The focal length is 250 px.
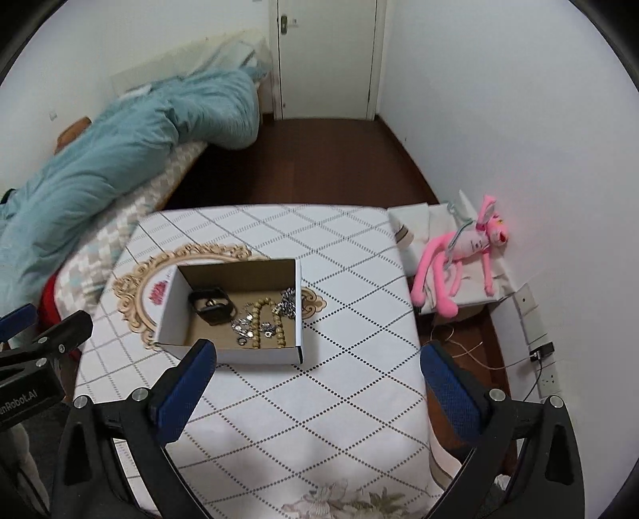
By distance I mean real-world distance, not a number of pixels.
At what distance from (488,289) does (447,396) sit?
74.0 cm

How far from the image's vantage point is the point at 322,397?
0.908 feet

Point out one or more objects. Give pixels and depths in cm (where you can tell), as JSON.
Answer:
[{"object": "wall socket", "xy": [548, 381]}, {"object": "beige bead bracelet", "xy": [264, 319]}, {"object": "black watch", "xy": [212, 306]}, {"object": "white diamond-pattern cloth", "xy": [320, 399], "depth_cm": 27.5}, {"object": "pink plush toy", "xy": [463, 256], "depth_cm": 69.9}, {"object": "open white cardboard box", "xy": [168, 308], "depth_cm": 27.5}]

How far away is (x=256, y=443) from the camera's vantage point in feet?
0.779

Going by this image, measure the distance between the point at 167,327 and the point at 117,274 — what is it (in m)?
0.248

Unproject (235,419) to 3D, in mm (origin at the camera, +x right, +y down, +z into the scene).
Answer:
(-102, 184, 254)

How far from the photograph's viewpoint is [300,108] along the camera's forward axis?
1.881 m

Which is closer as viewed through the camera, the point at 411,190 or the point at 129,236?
the point at 129,236

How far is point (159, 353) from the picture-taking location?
11.70 inches

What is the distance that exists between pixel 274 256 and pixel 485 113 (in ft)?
2.887

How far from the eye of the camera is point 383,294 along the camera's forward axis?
1.201 ft

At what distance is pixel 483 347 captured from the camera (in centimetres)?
72.2

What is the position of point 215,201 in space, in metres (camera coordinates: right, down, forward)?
(-0.541, -0.368, 1.195)

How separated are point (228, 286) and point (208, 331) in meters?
0.074

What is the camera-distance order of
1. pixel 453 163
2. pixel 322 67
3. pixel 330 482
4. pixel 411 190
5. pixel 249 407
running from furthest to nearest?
pixel 322 67 > pixel 411 190 > pixel 453 163 > pixel 249 407 > pixel 330 482

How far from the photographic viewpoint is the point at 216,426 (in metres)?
0.246

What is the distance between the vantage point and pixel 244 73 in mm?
1174

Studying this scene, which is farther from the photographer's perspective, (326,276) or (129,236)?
(129,236)
